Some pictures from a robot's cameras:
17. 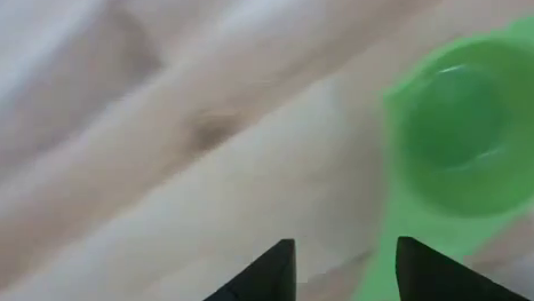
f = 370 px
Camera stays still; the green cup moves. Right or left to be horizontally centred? left
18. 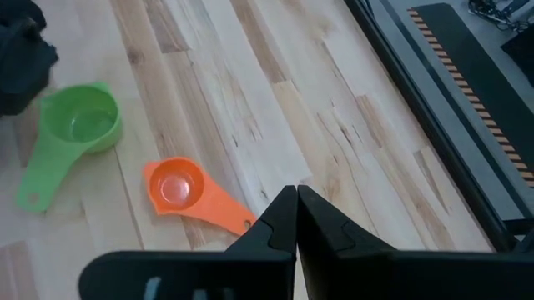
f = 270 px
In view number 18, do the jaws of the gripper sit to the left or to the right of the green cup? right
